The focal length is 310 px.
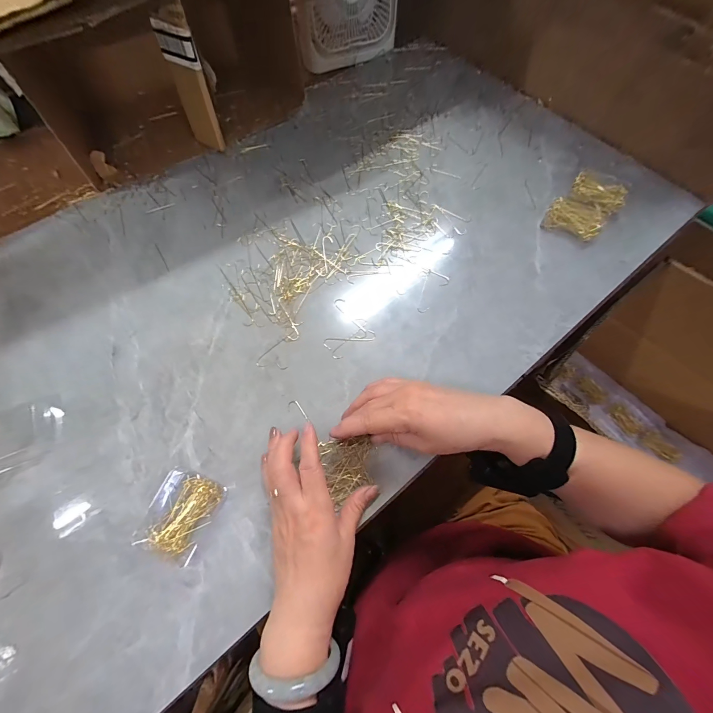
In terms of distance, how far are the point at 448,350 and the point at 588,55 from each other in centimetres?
55.3

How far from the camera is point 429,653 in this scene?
9.06 inches

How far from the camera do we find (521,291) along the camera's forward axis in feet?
1.312

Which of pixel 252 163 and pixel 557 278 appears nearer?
pixel 557 278

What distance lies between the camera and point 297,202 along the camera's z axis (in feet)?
1.543

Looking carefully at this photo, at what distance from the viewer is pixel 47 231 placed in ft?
1.490

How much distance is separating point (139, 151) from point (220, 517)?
58.9cm

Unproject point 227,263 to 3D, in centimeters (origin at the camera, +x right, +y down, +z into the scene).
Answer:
(-17.6, -12.8, 42.5)

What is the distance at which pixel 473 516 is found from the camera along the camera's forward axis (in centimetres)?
45.2

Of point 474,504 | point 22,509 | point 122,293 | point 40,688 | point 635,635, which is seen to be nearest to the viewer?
point 635,635

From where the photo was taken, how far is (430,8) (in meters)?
0.611

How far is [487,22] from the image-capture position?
0.562 m

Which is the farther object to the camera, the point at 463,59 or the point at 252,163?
the point at 463,59

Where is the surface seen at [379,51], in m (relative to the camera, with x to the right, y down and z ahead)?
(0.046, -0.621, 0.634)

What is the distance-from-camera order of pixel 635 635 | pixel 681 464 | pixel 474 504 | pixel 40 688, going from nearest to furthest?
pixel 635 635 < pixel 40 688 < pixel 474 504 < pixel 681 464

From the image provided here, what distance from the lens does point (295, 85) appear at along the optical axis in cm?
53.5

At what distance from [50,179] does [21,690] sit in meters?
0.664

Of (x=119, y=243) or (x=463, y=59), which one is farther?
(x=463, y=59)

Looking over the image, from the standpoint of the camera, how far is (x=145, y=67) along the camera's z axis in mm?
561

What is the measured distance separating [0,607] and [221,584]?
203 millimetres

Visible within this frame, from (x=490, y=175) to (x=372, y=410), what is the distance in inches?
17.38

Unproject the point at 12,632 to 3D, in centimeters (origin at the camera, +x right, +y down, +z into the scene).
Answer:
(-31.0, 24.8, 28.0)

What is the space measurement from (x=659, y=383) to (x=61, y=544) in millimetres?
1011
